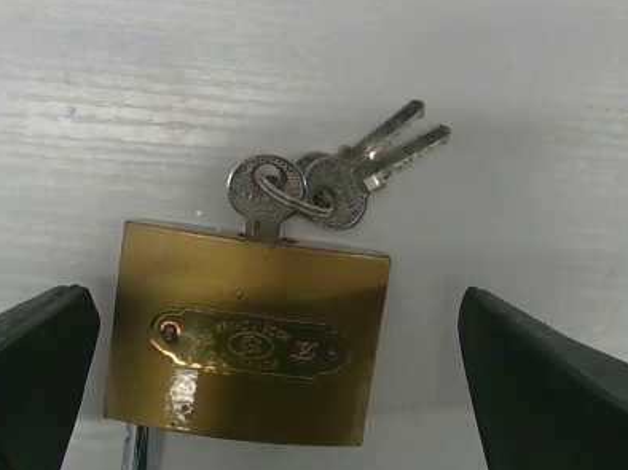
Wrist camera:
(1) Where in the image can you see a key?
Solution: 263,196
(2) What's the distance between the gripper's fingertips and the brass padlock located at 247,336? (in metres) Answer in a sentence.
Solution: The distance from the fingertips to the brass padlock located at 247,336 is 0.013 metres.
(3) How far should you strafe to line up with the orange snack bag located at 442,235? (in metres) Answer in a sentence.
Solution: There isn't an orange snack bag in this view.
